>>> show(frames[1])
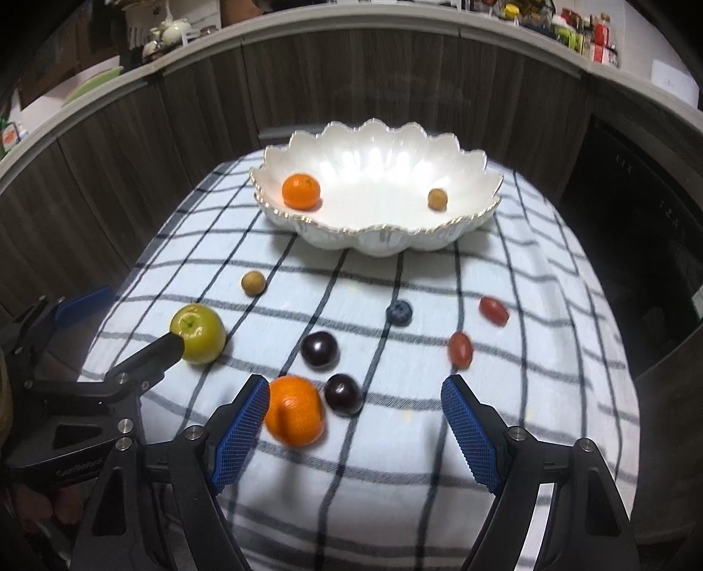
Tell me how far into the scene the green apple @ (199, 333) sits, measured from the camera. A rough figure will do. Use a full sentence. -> The depth of the green apple @ (199, 333) is 0.17 m.
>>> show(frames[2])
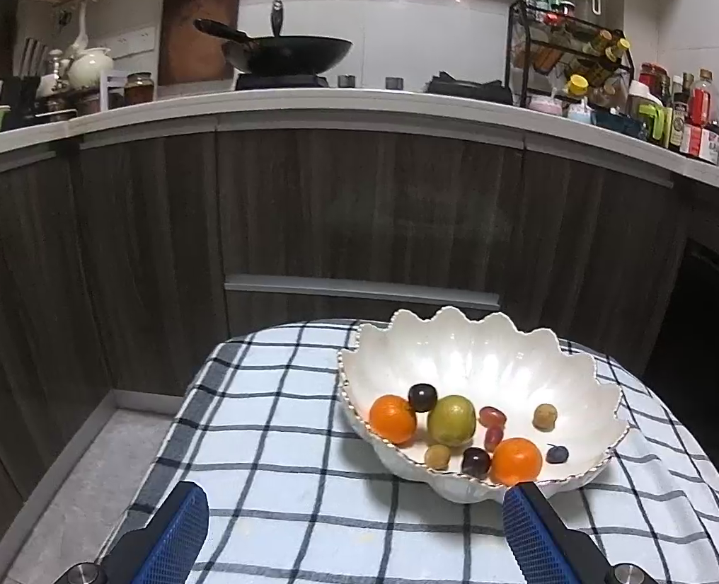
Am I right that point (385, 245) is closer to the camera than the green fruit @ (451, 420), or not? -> No
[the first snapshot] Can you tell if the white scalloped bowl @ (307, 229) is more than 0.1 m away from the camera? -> Yes
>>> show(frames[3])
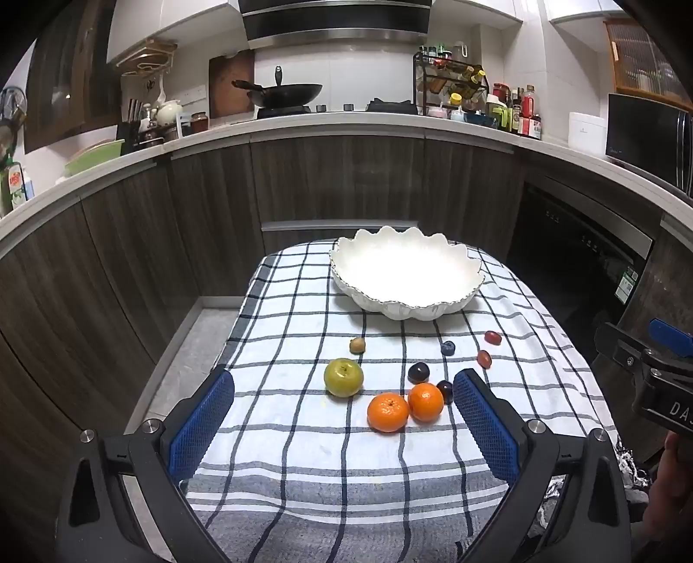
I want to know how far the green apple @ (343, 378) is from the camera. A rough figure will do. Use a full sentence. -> Relative to the camera, the green apple @ (343, 378) sits at a depth of 0.29 m.
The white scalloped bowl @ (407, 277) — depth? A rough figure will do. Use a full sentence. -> In this image, the depth of the white scalloped bowl @ (407, 277) is roughly 0.53 m.
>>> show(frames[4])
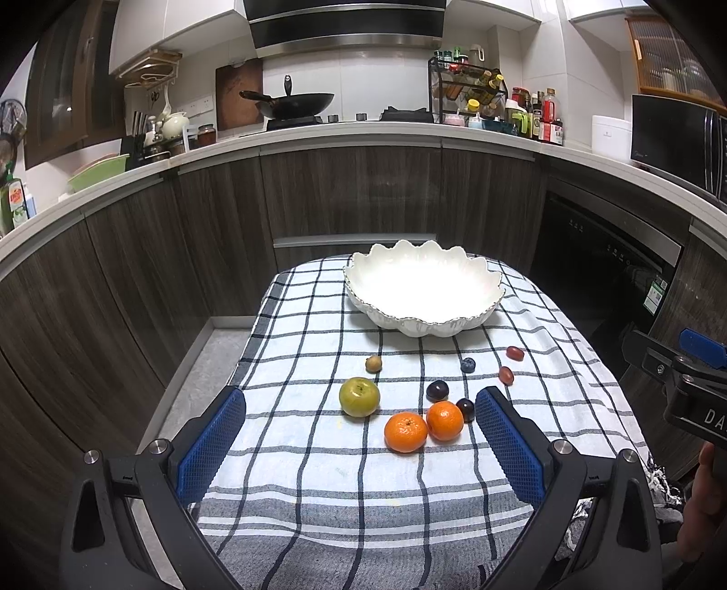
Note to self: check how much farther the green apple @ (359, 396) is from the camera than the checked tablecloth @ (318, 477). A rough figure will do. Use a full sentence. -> From the camera, the green apple @ (359, 396) is more distant than the checked tablecloth @ (318, 477) by 0.05 m.
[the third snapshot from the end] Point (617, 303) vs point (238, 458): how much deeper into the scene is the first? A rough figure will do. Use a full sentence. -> From the viewpoint, point (617, 303) is farther than point (238, 458) by approximately 0.50 m.
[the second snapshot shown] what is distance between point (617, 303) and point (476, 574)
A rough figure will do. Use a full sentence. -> Between point (617, 303) and point (476, 574), the distance is 0.80 m.
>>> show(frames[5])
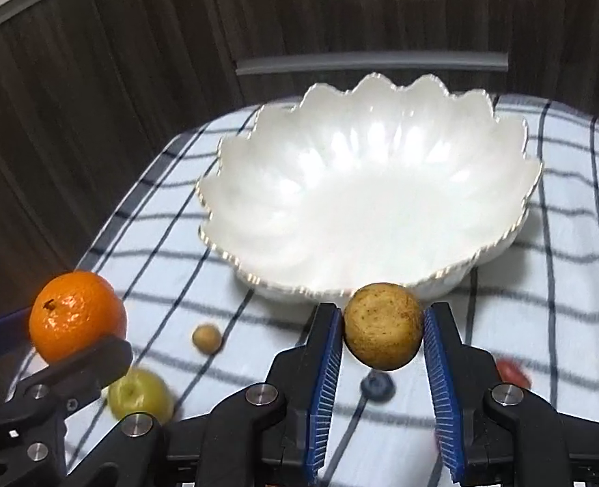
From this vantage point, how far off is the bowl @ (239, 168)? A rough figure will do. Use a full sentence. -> Relative to the camera, the bowl @ (239, 168) sits at a depth of 0.40 m.
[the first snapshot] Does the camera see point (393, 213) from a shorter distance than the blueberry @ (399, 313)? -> No
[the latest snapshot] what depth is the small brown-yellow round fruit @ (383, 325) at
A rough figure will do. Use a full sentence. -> The small brown-yellow round fruit @ (383, 325) appears at a camera distance of 0.11 m.
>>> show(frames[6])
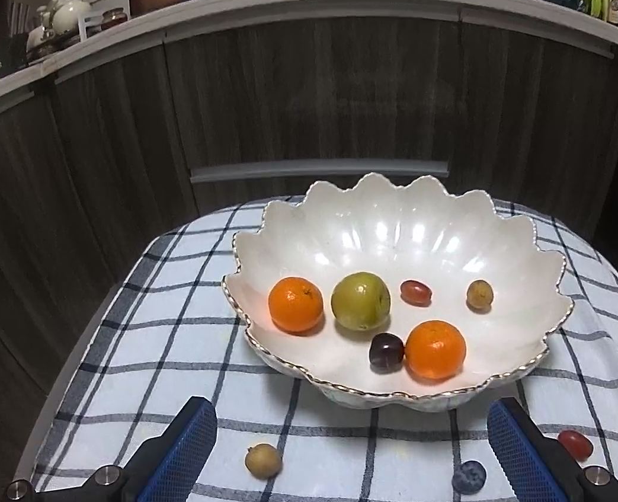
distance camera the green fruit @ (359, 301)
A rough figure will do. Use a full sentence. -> The distance from the camera to the green fruit @ (359, 301) is 0.27 m.
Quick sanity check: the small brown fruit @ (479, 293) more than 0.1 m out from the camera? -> Yes
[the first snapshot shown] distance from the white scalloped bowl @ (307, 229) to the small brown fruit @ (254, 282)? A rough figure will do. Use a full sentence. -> The white scalloped bowl @ (307, 229) and the small brown fruit @ (254, 282) are 0.07 m apart.
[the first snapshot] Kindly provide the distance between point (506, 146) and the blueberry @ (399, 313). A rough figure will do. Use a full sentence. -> Point (506, 146) and the blueberry @ (399, 313) are 0.73 m apart.
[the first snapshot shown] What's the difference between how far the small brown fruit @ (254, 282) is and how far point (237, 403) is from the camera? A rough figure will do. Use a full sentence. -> Compared with point (237, 403), the small brown fruit @ (254, 282) is farther from the lens by 0.14 m.
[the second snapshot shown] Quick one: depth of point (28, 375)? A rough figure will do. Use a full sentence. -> The scene depth at point (28, 375) is 0.71 m.
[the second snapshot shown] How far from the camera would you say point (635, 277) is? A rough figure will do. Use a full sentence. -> Measured from the camera, point (635, 277) is 0.83 m away.
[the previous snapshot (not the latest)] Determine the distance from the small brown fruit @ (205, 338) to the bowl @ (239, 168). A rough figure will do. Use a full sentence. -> The segment joining the small brown fruit @ (205, 338) and the bowl @ (239, 168) has a length of 0.17 m.
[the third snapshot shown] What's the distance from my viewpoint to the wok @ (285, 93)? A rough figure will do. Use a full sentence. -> The camera is separated from the wok @ (285, 93) by 0.80 m.
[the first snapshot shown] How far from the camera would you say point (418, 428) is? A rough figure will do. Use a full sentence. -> From the lens, point (418, 428) is about 0.17 m away.
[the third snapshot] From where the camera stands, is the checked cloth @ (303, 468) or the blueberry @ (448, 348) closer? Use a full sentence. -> Comparing the checked cloth @ (303, 468) and the blueberry @ (448, 348), the smaller distance from the camera belongs to the checked cloth.
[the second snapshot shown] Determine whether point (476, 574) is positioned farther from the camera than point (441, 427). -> No
